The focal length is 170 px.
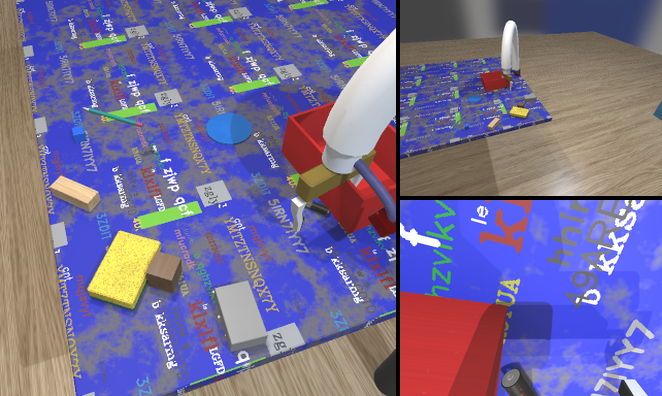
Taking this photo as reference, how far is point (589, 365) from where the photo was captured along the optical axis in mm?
115

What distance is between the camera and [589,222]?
80mm

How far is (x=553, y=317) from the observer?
100mm

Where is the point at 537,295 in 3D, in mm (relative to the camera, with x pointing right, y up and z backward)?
(4, 1, -94)

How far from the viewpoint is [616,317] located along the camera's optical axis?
10.0 centimetres

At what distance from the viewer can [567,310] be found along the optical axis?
98mm

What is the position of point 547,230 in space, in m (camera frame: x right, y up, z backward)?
(0.008, 0.032, -0.081)

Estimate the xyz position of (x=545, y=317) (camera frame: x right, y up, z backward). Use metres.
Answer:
(0.008, -0.012, -0.099)

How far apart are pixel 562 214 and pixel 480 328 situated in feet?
0.209

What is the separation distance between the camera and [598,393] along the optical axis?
0.413ft

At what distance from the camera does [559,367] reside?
11.5cm

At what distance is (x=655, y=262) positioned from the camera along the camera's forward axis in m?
0.088

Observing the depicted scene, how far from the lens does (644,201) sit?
0.077 metres
